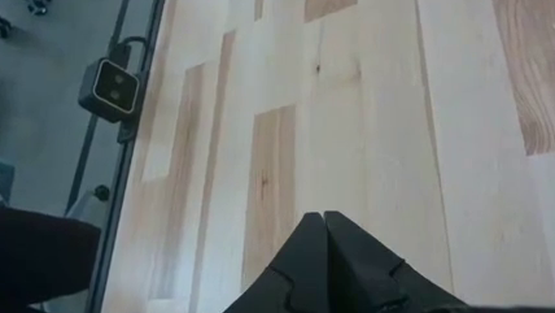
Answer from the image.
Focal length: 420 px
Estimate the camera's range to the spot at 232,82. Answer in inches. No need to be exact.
Somewhere near 14 inches.

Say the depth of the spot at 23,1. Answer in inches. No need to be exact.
Depth: 136 inches.

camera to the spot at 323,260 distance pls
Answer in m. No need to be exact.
Roughly 0.08 metres from the viewpoint.

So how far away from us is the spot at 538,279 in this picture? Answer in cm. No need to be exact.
That's 19 centimetres.

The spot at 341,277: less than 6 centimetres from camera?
no

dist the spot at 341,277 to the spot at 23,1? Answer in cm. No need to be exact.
Around 420 centimetres.

